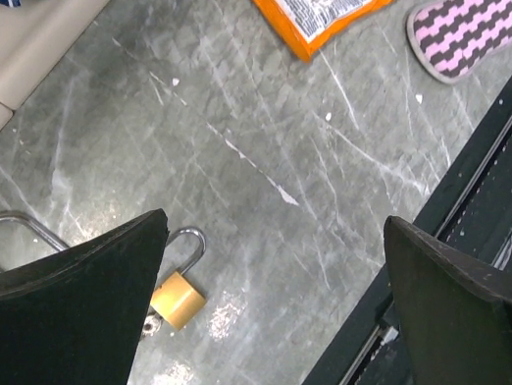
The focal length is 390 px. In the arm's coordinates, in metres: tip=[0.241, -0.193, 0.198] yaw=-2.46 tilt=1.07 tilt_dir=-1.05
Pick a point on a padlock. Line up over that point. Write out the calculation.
Padlock: at (177, 302)
Where the gripper would land: (221, 231)
Error right in the image ≈ -0.033 m
Error up in the image ≈ -0.055 m
Image right, in the arm's axes = (cos(yaw), sin(yaw)) = (cos(-2.46), sin(-2.46)) = (-0.777, -0.630)
Image up, in the arm's axes = (-sin(yaw), cos(yaw)) = (0.630, -0.777)
Move = error right × image right + error up × image up = -0.033 × (-0.777, -0.630) + (-0.055) × (0.630, -0.777) = (-0.009, 0.064) m
New position = tip + move = (0.241, -0.193) + (-0.009, 0.064) = (0.232, -0.129) m
Distance to move = √((-0.009)² + 0.064²) = 0.065 m
Already lined up (within 0.02 m)? 0.065 ≥ 0.02, so no
